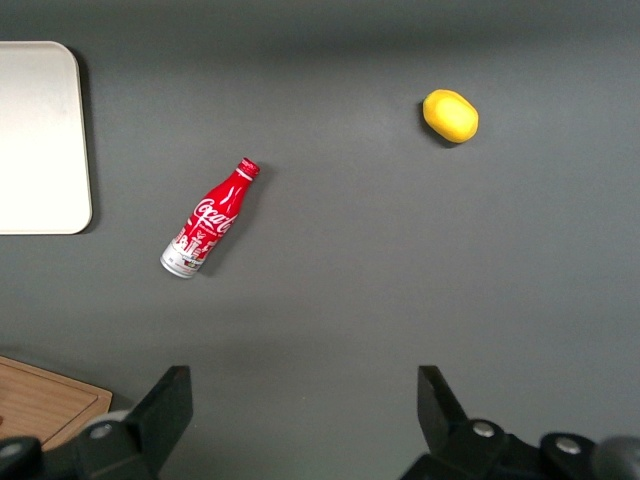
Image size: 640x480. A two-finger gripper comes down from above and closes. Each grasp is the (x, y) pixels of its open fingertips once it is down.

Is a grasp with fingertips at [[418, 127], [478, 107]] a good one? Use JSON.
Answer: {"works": true}

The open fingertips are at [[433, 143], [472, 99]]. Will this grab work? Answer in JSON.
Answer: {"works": true}

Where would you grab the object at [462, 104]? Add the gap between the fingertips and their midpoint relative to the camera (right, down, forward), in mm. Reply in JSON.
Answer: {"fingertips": [[430, 138], [466, 97]], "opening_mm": 75, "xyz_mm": [175, -174, 544]}

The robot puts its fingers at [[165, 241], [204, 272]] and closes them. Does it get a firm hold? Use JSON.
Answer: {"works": false, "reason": "off_balance"}

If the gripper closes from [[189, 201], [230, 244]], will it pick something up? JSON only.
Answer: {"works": true}

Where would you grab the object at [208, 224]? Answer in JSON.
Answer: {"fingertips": [[193, 202], [234, 234]]}

